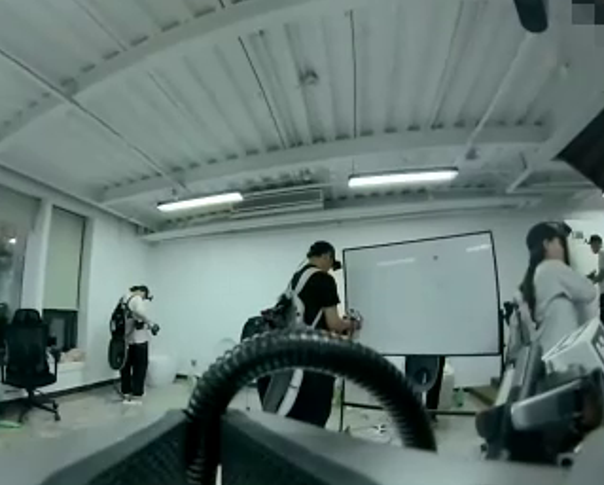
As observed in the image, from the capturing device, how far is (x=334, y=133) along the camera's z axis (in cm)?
280.4

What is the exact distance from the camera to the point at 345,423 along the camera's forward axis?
2.59 meters

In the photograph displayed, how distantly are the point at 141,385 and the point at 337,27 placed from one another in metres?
4.00

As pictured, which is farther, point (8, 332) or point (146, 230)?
point (146, 230)

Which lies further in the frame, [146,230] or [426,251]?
[146,230]

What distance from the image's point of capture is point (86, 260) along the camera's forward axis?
10.089ft

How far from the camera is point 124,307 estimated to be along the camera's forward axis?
293.2 cm

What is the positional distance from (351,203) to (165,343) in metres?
3.51

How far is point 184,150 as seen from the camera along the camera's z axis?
2.72 meters

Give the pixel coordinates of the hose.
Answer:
(307, 351)

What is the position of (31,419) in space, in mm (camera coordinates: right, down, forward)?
(-2328, 1635, 1493)

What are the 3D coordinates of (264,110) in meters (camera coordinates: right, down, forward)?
(-0.271, -1.120, 2.345)

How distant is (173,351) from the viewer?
3.87 meters

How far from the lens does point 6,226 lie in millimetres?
1994

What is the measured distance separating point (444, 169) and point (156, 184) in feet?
10.34

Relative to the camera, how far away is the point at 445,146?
2.78 metres

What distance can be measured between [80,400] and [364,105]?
4.20 m
